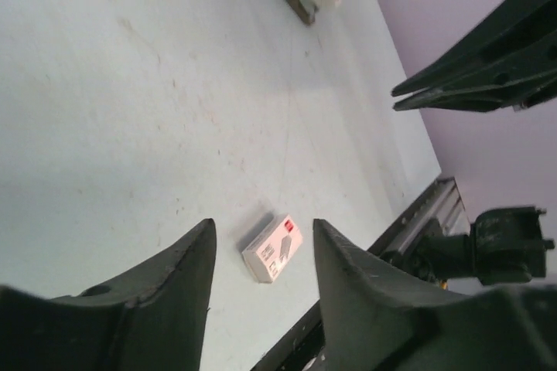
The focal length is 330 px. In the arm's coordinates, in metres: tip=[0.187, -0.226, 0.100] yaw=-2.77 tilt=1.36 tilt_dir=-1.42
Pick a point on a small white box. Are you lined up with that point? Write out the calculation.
Small white box: at (268, 253)
Going straight down, the gripper lands at: (159, 255)
Gap right in the image ≈ 0.082 m
Gap up in the image ≈ 0.009 m
Image right, in the arm's axes = (cos(yaw), sin(yaw)) = (cos(-2.77), sin(-2.77)) = (-0.932, -0.363)
Image up, in the arm's axes = (-sin(yaw), cos(yaw)) = (0.363, -0.932)
Move = gap right × image right + gap up × image up = 0.082 × (-0.932, -0.363) + 0.009 × (0.363, -0.932) = (-0.073, -0.038) m
New position = tip + move = (0.187, -0.226) + (-0.073, -0.038) = (0.114, -0.264) m
Distance to move = √((-0.073)² + (-0.038)²) = 0.082 m
Lined up (within 0.02 m)? 0.082 ≥ 0.02, so no
